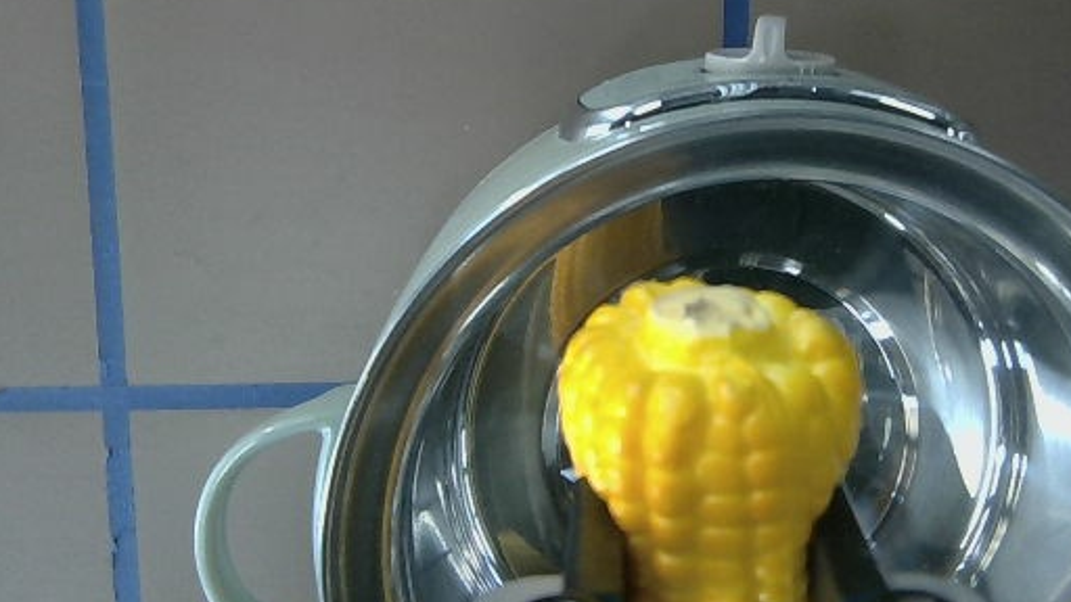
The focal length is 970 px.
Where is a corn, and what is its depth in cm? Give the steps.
Position in the image: (712, 400)
Endpoints: (590, 482), (835, 482)
Size in pixels = 835 - 590 = 245 px
Physical size ≈ 3.6 cm
Depth = focal length · physical size / size in pixels = 970 · 3.6 / 245 = 14.3 cm
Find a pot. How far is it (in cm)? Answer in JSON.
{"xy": [1036, 469], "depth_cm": 31.3}
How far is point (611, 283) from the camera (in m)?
0.324
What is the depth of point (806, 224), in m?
0.331
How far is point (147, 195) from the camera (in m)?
0.367
